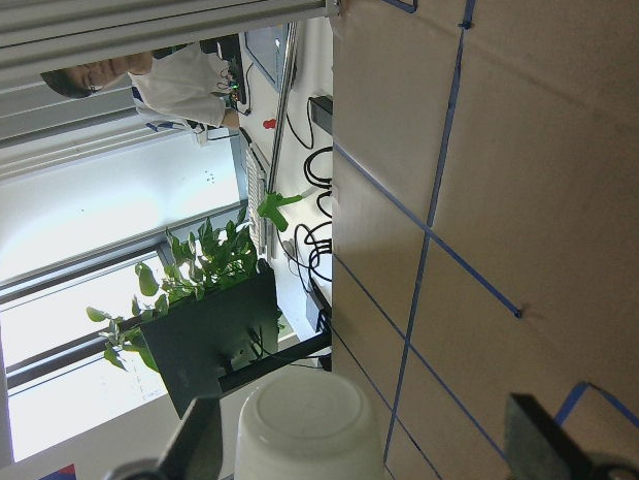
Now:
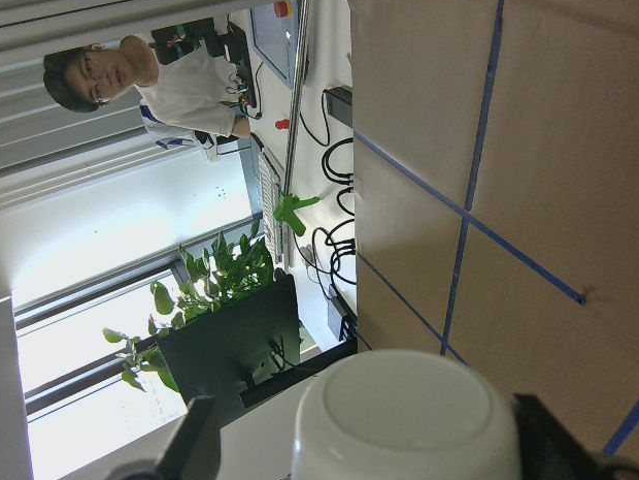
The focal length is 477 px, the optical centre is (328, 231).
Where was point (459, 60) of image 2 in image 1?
[424, 94]
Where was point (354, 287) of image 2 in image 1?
[329, 284]
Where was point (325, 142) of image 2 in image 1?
[309, 145]
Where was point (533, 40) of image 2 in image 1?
[485, 88]
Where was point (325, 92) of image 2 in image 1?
[310, 99]
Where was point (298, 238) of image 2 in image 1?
[280, 233]
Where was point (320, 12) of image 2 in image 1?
[308, 25]
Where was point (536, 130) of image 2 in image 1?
[486, 165]
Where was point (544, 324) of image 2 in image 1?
[490, 333]
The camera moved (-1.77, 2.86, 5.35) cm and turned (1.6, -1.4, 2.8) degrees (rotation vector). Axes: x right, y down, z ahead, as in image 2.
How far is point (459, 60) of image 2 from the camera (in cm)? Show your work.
In image 1: (424, 94)
Lens distortion: small
With the camera's turn undone = (424, 94) rotated by (-1.6, 1.4, -2.8) degrees = (429, 103)
Parallax in y = 103 − 60 = 43 px
Pixels from centre = 103 − 231 = -128 px
Depth = (focal length × move down − pixels from centre × move ahead) ÷ parallax = (477 × 2.86 − (-128) × 5.35) ÷ 43 = (1364.22 − (-684.8)) ÷ 43 = 2049.02 ÷ 43 = 47.7 cm
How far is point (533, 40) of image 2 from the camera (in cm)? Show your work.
In image 1: (485, 88)
Lens distortion: small
With the camera's turn undone = (485, 88) rotated by (-1.6, 1.4, -2.8) degrees = (490, 94)
Parallax in y = 94 − 40 = 54 px
Pixels from centre = 94 − 231 = -137 px
Depth = (focal length × move down − pixels from centre × move ahead) ÷ parallax = (477 × 2.86 − (-137) × 5.35) ÷ 54 = (1364.22 − (-732.95)) ÷ 54 = 2097.17 ÷ 54 = 38.8 cm
